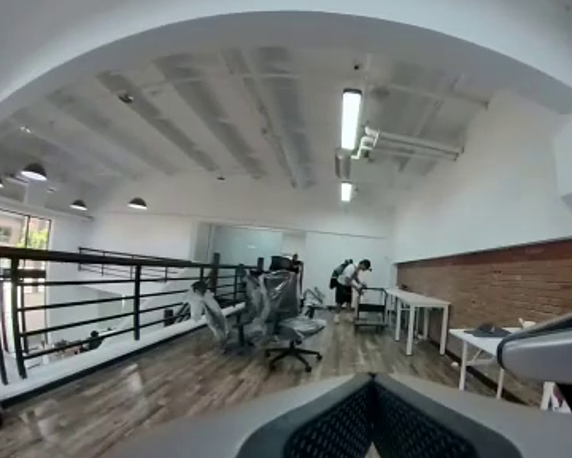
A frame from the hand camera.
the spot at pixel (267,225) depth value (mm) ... 5756
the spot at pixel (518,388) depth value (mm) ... 1040
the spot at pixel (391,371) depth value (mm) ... 2154
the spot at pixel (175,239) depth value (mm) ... 5985
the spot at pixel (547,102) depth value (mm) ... 727
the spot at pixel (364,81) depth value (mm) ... 2316
